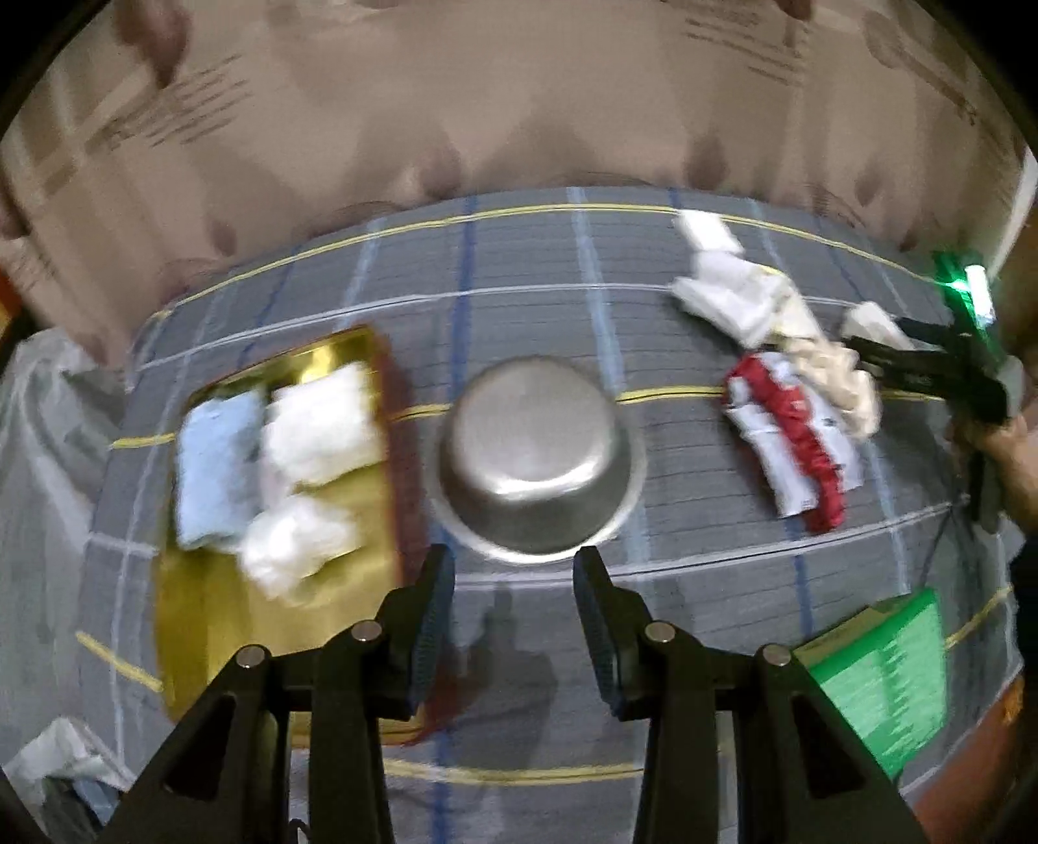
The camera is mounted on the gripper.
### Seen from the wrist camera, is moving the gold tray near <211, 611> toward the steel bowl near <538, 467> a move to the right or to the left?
right

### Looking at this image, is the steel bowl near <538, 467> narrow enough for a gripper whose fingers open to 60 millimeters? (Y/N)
N.

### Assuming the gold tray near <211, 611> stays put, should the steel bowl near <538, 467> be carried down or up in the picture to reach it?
down

